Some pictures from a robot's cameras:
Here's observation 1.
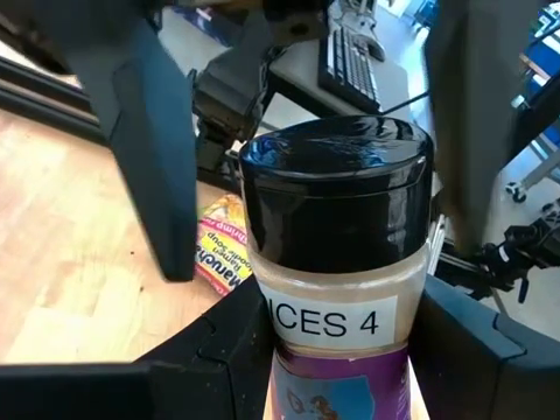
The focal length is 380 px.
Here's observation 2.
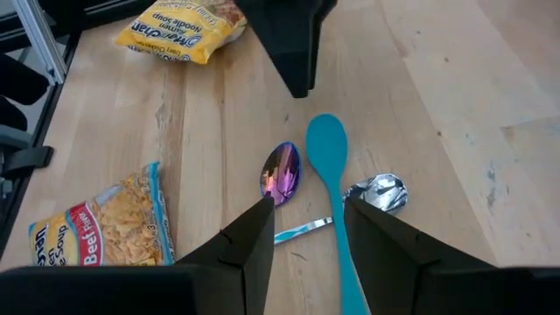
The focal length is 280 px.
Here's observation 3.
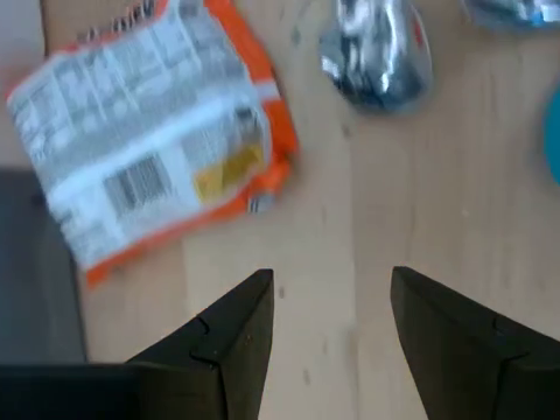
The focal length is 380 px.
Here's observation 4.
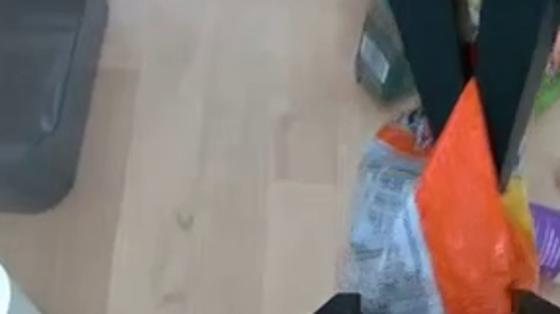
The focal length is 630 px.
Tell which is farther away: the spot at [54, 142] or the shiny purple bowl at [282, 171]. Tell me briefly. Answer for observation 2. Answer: the spot at [54, 142]
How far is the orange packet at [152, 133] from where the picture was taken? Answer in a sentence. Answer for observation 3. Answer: It's 171mm away.
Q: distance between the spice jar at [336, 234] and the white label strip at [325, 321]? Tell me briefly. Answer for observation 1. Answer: Roughly 20mm.
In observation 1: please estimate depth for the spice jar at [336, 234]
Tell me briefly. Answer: Around 72mm.
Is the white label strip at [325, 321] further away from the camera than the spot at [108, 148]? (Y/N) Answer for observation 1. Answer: N.
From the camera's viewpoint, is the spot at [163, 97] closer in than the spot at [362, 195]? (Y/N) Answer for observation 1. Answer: N.
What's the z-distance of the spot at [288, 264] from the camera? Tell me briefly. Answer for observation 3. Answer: Roughly 187mm from the viewpoint.
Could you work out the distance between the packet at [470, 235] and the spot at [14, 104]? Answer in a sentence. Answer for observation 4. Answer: That's roughly 413mm.
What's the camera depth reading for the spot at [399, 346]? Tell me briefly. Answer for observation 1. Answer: 84mm.
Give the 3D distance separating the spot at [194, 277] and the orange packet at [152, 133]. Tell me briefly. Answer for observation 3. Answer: Approximately 80mm.
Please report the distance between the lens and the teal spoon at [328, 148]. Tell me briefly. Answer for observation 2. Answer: Around 241mm.
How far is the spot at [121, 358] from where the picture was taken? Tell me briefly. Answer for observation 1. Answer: Estimated at 337mm.
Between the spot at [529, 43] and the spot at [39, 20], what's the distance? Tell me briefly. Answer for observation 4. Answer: Around 439mm, point to point.
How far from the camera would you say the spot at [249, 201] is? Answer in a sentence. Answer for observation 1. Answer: The depth is 81mm.
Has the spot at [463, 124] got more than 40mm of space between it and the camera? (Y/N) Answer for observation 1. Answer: Y.
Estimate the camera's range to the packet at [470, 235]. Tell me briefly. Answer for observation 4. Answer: 101mm.
